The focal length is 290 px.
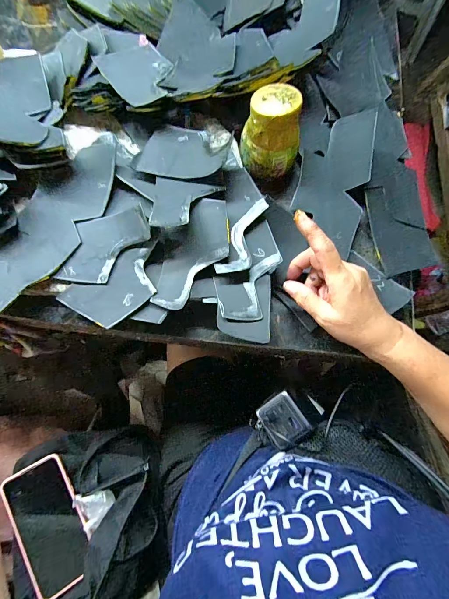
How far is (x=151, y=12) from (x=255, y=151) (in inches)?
12.04

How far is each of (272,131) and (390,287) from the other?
8.78 inches

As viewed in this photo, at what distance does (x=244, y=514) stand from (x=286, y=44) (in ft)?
1.97

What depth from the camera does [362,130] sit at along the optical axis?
366 mm

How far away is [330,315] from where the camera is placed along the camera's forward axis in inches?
11.55

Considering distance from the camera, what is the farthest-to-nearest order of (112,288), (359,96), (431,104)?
1. (431,104)
2. (359,96)
3. (112,288)

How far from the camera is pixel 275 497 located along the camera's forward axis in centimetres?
28.2

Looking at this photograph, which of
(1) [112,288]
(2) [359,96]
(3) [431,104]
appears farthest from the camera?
(3) [431,104]

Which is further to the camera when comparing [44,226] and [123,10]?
[123,10]

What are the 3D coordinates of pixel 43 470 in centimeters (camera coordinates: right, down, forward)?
(-27.0, 25.6, 44.1)

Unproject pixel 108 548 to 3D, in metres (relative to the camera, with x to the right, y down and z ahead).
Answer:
(-0.151, 0.325, 0.385)

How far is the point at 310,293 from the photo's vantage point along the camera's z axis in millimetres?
305

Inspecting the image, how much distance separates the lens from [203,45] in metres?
0.45

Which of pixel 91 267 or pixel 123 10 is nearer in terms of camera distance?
pixel 91 267

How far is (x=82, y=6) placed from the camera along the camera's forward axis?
0.41 m

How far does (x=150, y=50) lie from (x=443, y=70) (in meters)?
1.28

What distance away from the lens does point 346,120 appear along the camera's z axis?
36.9 centimetres

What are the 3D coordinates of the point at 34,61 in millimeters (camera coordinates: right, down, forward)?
(-264, -330, 410)

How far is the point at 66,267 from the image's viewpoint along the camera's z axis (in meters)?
0.34

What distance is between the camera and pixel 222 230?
0.32 metres

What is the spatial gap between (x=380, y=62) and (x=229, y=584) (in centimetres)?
64.3

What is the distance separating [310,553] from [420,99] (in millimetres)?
1608

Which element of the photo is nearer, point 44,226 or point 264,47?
point 44,226
